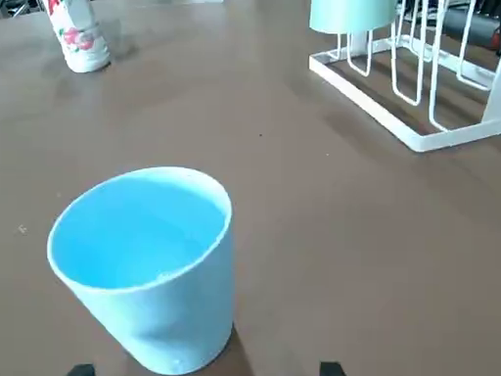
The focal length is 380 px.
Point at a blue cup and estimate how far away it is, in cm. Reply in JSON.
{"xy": [140, 246], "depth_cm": 19.8}
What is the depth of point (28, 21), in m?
0.917
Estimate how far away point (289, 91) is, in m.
0.431
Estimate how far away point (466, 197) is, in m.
0.265
